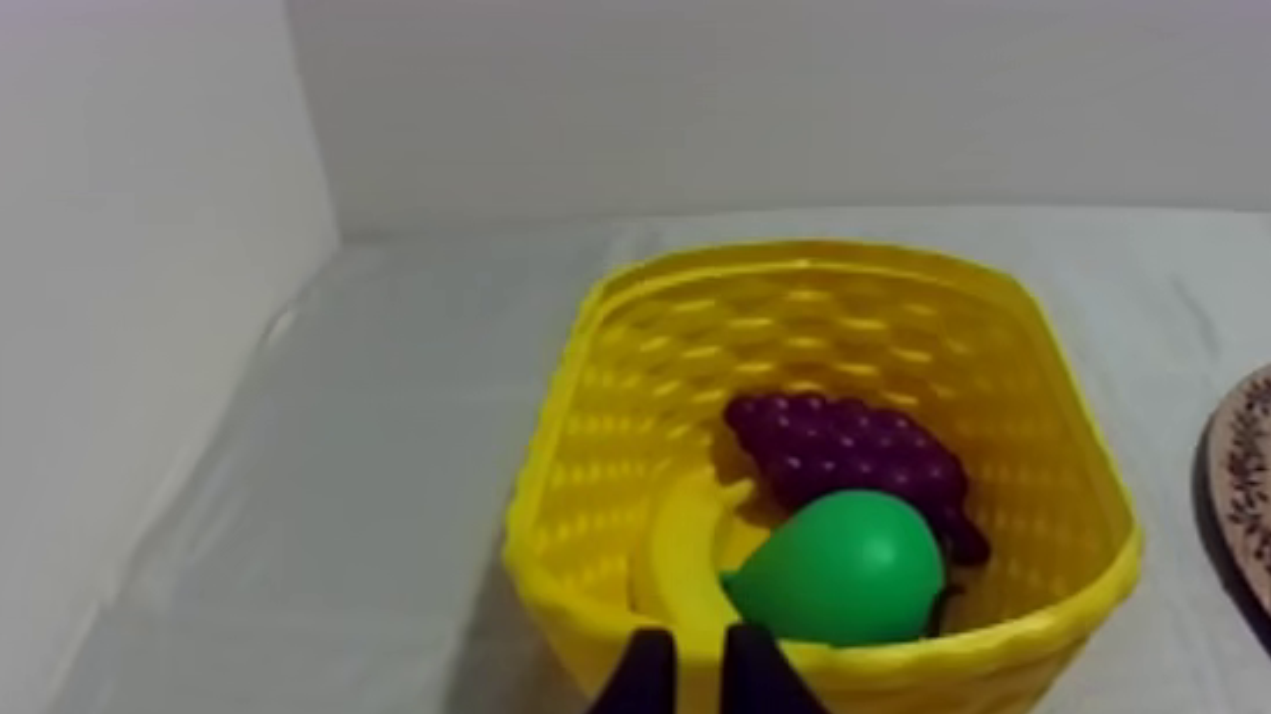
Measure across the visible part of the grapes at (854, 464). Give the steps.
True span ≈ 11.1 cm
Endpoints: (726, 426), (964, 498)
Span in the image = √((964 − 726)² + (498 − 426)²) = 249 px
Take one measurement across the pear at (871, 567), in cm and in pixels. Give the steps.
True span ≈ 7.7 cm
Endpoints: (738, 567), (945, 567)
Span in the image = 945 − 738 = 207 px
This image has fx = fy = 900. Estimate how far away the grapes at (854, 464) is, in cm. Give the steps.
Distance from the camera = focal length × true span ÷ span in the image = 900 × 11.1 ÷ 249 = 40.1 cm
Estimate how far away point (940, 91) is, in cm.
60.6
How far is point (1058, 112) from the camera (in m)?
0.601
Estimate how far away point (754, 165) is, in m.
0.658
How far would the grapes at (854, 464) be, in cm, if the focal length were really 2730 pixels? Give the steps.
Distance from the camera = focal length × true span ÷ span in the image = 2730 × 11.1 ÷ 249 = 121.7 cm
